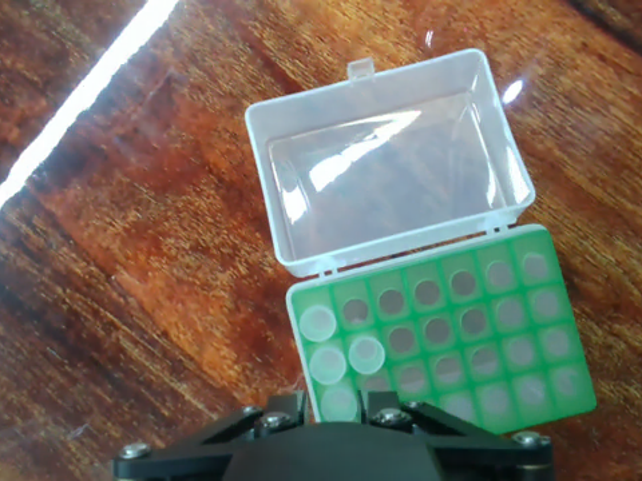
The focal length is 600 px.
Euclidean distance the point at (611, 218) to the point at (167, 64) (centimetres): 36.7
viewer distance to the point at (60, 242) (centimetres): 48.1
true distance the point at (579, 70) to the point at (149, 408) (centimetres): 42.5
